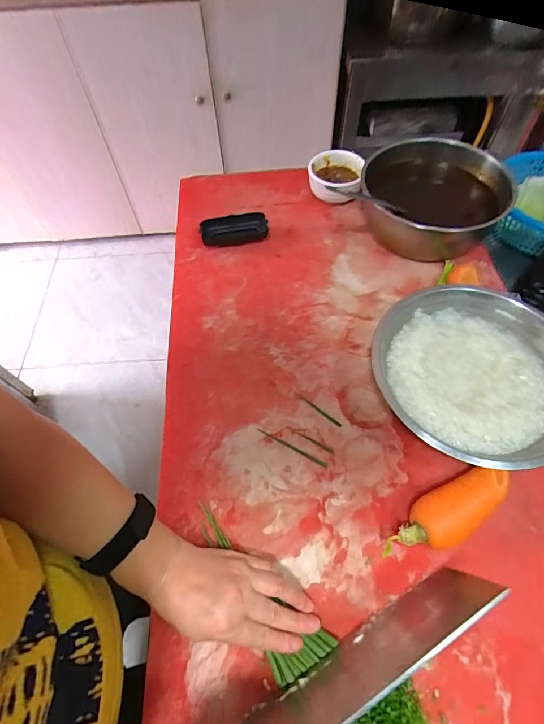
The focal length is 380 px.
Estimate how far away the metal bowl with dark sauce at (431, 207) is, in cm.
59.7
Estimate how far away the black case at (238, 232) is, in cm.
62.9
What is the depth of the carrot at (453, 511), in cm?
39.2
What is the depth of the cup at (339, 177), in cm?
67.4
